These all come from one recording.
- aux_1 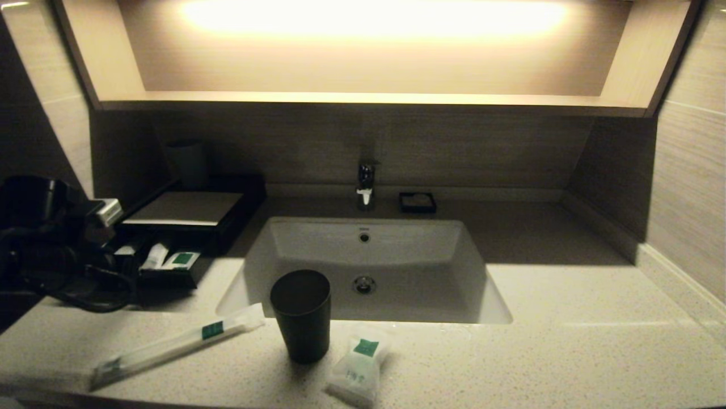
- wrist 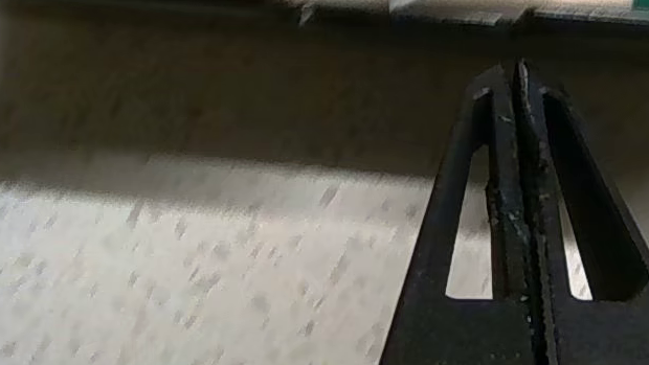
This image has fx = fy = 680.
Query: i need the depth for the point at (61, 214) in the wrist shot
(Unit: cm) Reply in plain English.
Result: The camera sees the point at (61, 214) in the wrist shot at a depth of 19.0 cm.
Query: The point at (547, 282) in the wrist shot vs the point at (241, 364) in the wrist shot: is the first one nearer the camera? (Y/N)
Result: Y
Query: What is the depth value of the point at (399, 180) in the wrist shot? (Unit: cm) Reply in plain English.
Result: From the look of it, the point at (399, 180) in the wrist shot is 17.0 cm from the camera.
